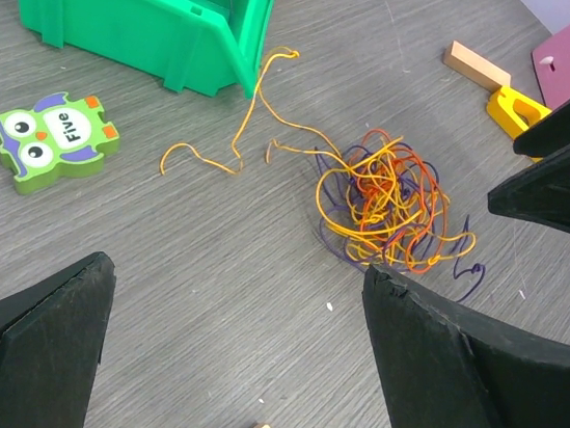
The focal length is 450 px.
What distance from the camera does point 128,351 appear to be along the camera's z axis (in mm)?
251

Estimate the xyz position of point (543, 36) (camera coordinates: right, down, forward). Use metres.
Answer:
(0.328, -0.226, 0.599)

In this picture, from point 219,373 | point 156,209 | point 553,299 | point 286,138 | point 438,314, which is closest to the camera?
point 438,314

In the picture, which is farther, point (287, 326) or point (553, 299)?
point (553, 299)

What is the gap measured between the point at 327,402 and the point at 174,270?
12.8 centimetres

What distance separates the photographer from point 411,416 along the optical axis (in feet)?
0.36

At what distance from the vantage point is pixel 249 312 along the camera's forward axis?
0.29 m

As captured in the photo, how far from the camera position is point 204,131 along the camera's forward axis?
334 millimetres

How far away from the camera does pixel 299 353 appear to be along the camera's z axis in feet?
0.96

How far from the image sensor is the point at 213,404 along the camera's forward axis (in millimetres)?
259

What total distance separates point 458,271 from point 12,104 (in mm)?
355

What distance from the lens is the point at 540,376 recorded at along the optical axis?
0.06m

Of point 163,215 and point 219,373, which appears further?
point 163,215

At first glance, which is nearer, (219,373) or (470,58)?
(219,373)

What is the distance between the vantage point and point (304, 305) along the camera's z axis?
0.31 metres

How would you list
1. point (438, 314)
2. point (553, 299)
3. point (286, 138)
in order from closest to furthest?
1. point (438, 314)
2. point (286, 138)
3. point (553, 299)

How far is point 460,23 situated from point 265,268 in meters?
0.41

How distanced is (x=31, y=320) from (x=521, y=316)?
1.281 ft

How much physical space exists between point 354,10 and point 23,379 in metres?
0.47

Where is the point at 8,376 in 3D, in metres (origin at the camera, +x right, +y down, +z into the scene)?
(-0.051, 0.030, 0.079)

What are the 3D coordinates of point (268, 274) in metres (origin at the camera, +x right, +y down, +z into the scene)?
(-0.012, 0.042, 0.307)

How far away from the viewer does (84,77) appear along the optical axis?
31.3 cm

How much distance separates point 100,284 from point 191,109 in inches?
9.07
